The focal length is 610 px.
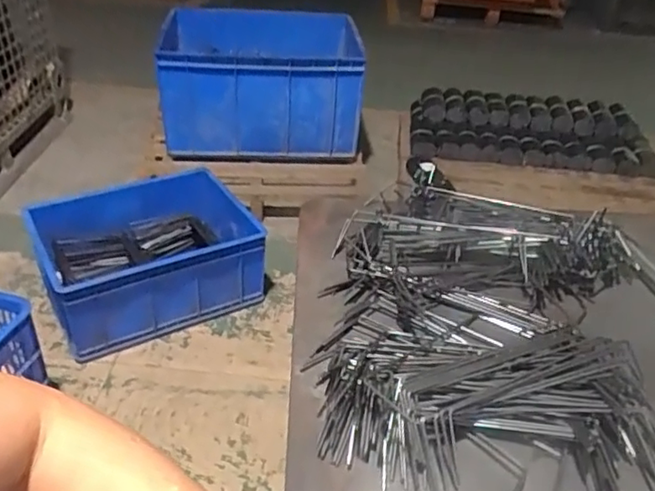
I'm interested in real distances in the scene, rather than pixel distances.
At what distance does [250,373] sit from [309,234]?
868mm

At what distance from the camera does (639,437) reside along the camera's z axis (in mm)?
482

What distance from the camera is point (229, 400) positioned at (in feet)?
4.667

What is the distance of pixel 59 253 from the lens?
159.0 cm

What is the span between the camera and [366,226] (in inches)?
27.65

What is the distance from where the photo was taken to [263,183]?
6.769 feet

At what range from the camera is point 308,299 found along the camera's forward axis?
63.9cm

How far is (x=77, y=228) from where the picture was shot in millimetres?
1667

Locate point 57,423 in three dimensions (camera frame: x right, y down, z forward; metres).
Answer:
(-0.136, 0.090, 0.307)

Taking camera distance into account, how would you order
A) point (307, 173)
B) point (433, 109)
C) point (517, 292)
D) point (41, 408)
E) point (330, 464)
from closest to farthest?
point (41, 408)
point (330, 464)
point (517, 292)
point (307, 173)
point (433, 109)

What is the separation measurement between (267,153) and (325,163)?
0.666ft

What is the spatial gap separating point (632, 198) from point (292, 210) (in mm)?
1199

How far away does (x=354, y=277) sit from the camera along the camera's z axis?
2.146 feet

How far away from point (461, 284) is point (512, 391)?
0.165m

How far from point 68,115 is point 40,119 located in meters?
0.163

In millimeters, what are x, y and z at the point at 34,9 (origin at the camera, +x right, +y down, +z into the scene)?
(-1089, -878, 2269)

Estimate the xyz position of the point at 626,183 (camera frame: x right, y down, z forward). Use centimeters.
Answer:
(103.2, -21.5, 210.1)

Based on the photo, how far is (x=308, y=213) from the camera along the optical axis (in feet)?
2.510

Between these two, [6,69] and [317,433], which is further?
[6,69]

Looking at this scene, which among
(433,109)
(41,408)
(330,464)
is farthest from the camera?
(433,109)

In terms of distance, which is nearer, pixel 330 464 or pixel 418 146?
pixel 330 464

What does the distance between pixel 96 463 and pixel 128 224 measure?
148.6cm

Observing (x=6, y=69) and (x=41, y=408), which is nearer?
(x=41, y=408)
